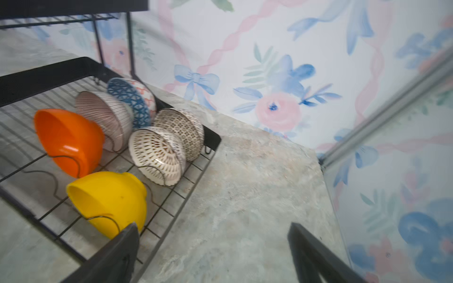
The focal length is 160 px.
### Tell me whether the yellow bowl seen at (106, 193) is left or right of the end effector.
Left

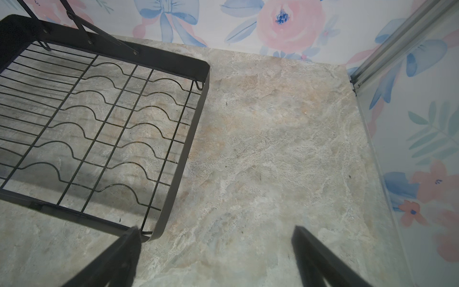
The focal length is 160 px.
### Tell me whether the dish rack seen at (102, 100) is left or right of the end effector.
Left

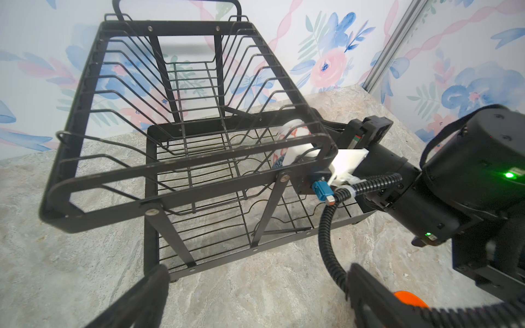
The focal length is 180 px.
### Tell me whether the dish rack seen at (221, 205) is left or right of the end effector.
Left

